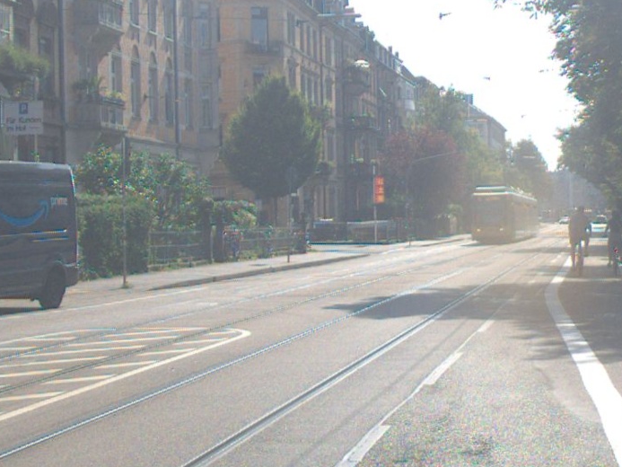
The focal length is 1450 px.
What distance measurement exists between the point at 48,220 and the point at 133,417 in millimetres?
16816

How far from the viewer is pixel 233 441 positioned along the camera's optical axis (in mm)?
10055

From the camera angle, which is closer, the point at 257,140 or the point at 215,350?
the point at 215,350

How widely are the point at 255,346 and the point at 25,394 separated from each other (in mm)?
4835

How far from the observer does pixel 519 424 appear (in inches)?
411

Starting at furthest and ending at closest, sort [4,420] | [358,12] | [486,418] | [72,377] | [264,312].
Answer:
1. [358,12]
2. [264,312]
3. [72,377]
4. [4,420]
5. [486,418]

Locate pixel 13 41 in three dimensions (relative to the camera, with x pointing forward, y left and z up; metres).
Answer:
(43.08, 8.77, 5.40)

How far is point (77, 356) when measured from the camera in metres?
17.1

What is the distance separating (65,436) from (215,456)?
164cm

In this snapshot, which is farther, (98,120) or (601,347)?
(98,120)

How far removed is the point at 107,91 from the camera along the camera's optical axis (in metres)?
56.1

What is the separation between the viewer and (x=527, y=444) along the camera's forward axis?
943 cm

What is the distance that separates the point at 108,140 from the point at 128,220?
1633 centimetres

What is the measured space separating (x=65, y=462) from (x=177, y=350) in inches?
312

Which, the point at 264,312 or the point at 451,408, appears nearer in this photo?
the point at 451,408

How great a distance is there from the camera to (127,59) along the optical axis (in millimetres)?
62142

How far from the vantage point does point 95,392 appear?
13.3 metres

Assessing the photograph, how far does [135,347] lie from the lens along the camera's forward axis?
18.1 m

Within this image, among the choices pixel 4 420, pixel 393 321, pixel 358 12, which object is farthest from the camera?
pixel 358 12

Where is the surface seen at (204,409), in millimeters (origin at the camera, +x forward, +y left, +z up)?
(11773, 858, -1349)

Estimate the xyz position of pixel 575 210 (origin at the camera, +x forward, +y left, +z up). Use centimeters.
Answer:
(3778, -695, 56)

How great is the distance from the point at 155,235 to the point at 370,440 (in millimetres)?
40069

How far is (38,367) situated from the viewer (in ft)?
51.5
